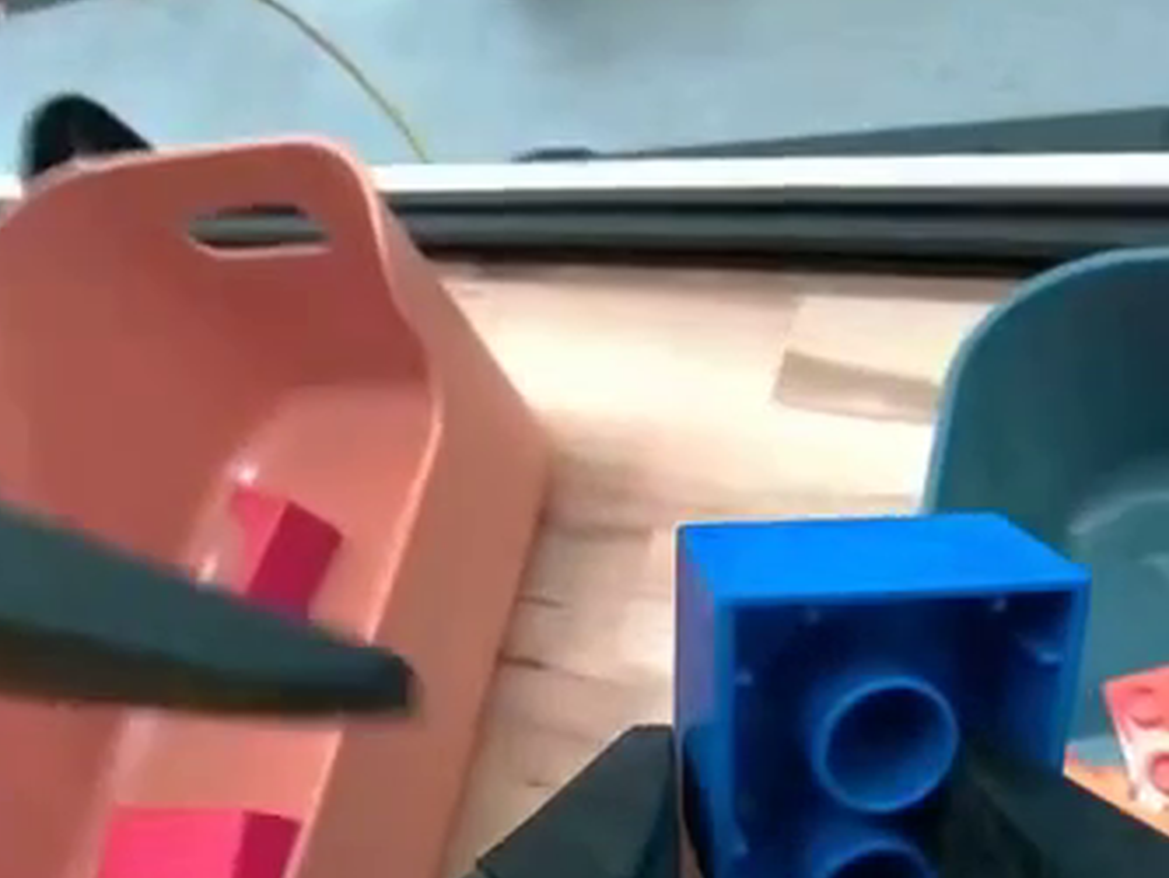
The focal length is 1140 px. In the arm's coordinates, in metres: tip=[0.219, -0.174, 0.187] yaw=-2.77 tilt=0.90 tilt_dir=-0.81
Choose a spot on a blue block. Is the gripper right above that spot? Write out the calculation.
Blue block: pixel (876, 631)
Going straight down, the gripper lands at: (792, 779)
Gap right in the image ~ 0.013 m
Gap up in the image ~ 0.007 m
Image right, in the arm's axes = (cos(yaw), sin(yaw)) = (cos(-2.77), sin(-2.77)) = (-0.932, -0.363)
Image up, in the arm's axes = (-sin(yaw), cos(yaw)) = (0.363, -0.932)
Move = gap right * image right + gap up * image up = 0.013 * (-0.932, -0.363) + 0.007 * (0.363, -0.932) = (-0.010, -0.011) m
Target = tip + move = (0.219, -0.174) + (-0.010, -0.011) = (0.209, -0.185) m
Distance to move = sqrt((-0.010)**2 + (-0.011)**2) = 0.015 m
Lined up (within 0.02 m)? 0.015 < 0.02, so yes
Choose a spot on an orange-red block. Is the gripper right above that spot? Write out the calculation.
Orange-red block: pixel (201, 858)
Going straight down, the gripper lands at: (792, 779)
Gap right in the image ~ -0.249 m
Gap up in the image ~ 0.045 m, after correcting for the viewing angle (in raw pixels, the point is below the landing spot)
Image right, in the arm's axes = (cos(yaw), sin(yaw)) = (cos(-2.77), sin(-2.77)) = (-0.932, -0.363)
Image up, in the arm's axes = (-sin(yaw), cos(yaw)) = (0.363, -0.932)
Move = gap right * image right + gap up * image up = -0.249 * (-0.932, -0.363) + 0.045 * (0.363, -0.932) = (0.248, 0.048) m
Target = tip + move = (0.219, -0.174) + (0.248, 0.048) = (0.467, -0.126) m
Distance to move = sqrt(0.248**2 + 0.048**2) = 0.253 m
Lined up (within 0.02 m)? 0.253 >= 0.02, so no
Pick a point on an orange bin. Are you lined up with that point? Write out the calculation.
Orange bin: pixel (194, 397)
Going straight down, the gripper lands at: (792, 779)
Gap right in the image ~ -0.280 m
Gap up in the image ~ 0.216 m
Image right, in the arm's axes = (cos(yaw), sin(yaw)) = (cos(-2.77), sin(-2.77)) = (-0.932, -0.363)
Image up, in the arm's axes = (-sin(yaw), cos(yaw)) = (0.363, -0.932)
Move = gap right * image right + gap up * image up = -0.280 * (-0.932, -0.363) + 0.216 * (0.363, -0.932) = (0.339, -0.100) m
Target = tip + move = (0.219, -0.174) + (0.339, -0.100) = (0.558, -0.274) m
Distance to move = sqrt(0.339**2 + (-0.100)**2) = 0.353 m
Lined up (within 0.02 m)? 0.353 >= 0.02, so no
